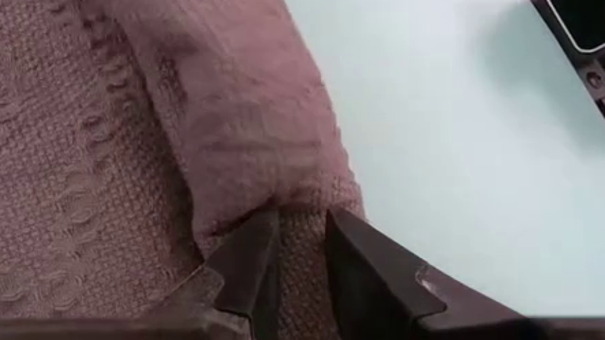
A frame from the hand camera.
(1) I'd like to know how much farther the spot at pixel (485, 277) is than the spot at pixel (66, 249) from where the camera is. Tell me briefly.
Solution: Something like 5.2 centimeters.
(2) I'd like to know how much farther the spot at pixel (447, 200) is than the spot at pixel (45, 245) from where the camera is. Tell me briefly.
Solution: Something like 5.8 centimeters.
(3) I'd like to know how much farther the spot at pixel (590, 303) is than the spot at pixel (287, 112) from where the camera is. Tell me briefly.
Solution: Something like 7.0 centimeters.
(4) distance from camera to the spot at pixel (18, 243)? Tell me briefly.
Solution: 10.5 centimeters.
